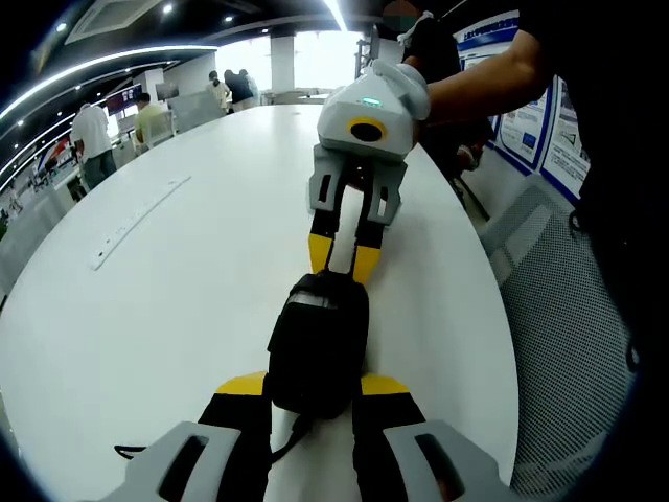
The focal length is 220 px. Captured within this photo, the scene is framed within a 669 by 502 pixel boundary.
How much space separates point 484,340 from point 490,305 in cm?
4.7

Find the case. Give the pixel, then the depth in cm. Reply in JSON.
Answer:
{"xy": [317, 340], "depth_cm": 9.6}

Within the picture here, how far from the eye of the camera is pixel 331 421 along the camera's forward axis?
132 mm

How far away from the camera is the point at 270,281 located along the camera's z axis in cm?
21.9

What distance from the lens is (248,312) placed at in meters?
0.194

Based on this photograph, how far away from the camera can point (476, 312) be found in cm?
19.0

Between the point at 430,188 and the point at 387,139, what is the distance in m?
0.295

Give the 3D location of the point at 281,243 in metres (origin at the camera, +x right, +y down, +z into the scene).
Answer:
(-0.051, -0.026, 0.256)

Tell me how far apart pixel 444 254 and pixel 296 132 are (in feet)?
2.061

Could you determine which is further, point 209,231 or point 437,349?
point 209,231

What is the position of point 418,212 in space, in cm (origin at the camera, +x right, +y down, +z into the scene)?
(13.9, -7.8, 30.4)

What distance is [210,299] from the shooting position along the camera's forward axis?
0.202m

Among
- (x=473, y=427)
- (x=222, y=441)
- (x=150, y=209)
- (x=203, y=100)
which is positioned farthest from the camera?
(x=203, y=100)

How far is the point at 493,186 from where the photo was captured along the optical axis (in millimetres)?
1559

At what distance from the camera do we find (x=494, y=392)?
0.430ft

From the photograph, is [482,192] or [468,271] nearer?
[468,271]

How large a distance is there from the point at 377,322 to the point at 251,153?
1.694 ft

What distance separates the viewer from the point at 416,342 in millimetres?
173
